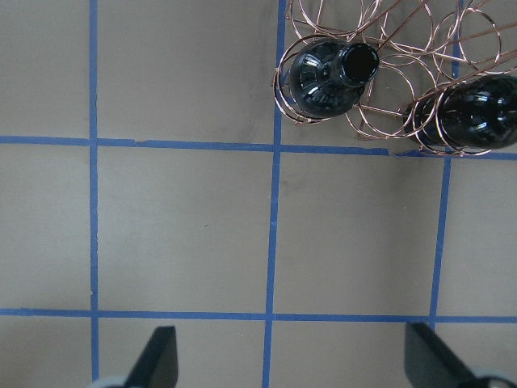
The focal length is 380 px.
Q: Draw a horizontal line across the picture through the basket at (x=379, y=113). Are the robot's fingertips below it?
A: Yes.
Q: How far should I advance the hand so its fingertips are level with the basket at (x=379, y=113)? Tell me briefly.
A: 14.3 inches along the approach axis.
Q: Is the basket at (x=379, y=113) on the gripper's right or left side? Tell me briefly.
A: From what I can see, right.
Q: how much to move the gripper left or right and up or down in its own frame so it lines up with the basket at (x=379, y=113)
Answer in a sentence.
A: Shift 5.8 inches to the right and 5.0 inches up.
